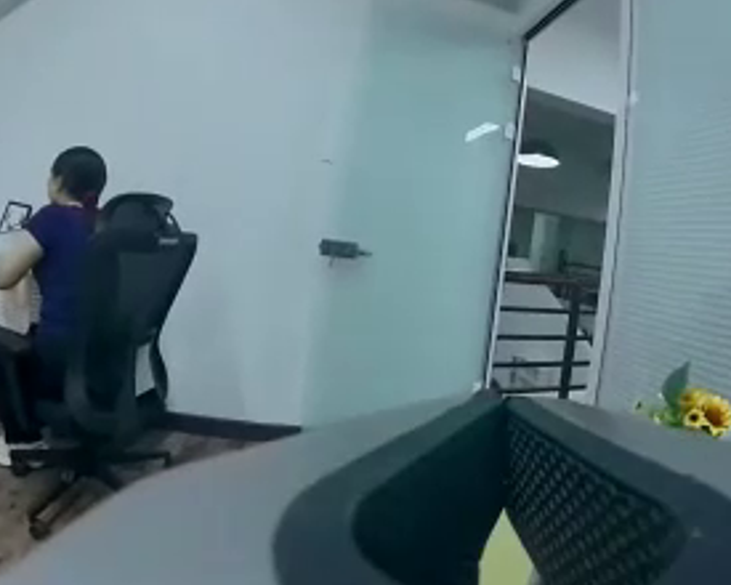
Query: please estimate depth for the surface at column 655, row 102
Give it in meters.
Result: It's about 0.920 m away.
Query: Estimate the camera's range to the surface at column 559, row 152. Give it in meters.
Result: 2.101 m from the camera.
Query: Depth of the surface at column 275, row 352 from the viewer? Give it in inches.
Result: It's roughly 83.1 in from the lens.
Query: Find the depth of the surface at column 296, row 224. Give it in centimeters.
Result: I'd say 202.8 cm.
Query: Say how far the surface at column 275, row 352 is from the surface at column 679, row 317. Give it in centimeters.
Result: It's about 178.7 cm.
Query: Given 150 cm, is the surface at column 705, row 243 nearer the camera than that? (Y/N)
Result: Y.
